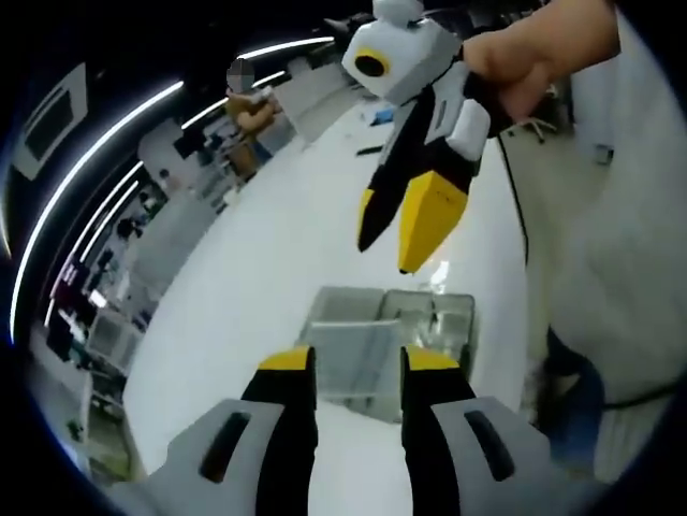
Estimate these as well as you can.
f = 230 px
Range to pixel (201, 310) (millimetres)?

537

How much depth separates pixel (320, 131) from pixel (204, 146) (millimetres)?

1914

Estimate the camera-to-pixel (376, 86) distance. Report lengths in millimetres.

144

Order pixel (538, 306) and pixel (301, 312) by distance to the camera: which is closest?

pixel (301, 312)

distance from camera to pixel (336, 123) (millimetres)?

1230

